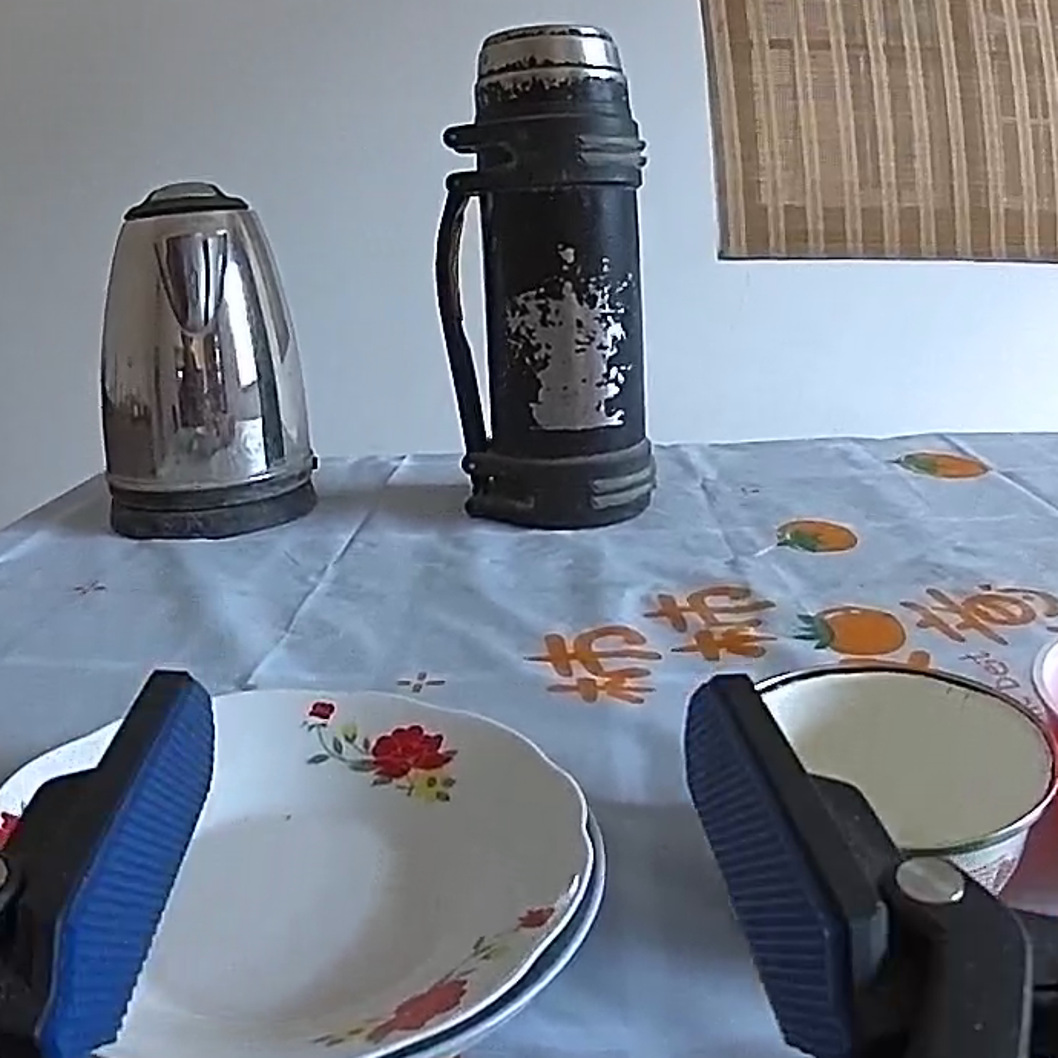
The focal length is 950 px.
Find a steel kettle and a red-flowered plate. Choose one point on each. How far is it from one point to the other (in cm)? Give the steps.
Steel kettle: pixel (206, 362), depth ≈ 65.0 cm
Red-flowered plate: pixel (359, 893), depth ≈ 26.2 cm
Gap across the image ≈ 24.0 cm
Depth gap = 65.0 − 26.2 = 38.8 cm
Straight-line distance = √(gap across the image² + depth gap²) = √(24.0² + 38.8²) = 45.6 cm
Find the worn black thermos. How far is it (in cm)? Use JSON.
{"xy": [558, 295], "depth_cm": 59.7}
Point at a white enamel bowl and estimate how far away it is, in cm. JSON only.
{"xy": [911, 752], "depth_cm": 27.5}
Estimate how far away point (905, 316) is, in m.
1.808
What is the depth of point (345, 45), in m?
1.849
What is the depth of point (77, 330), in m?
2.083
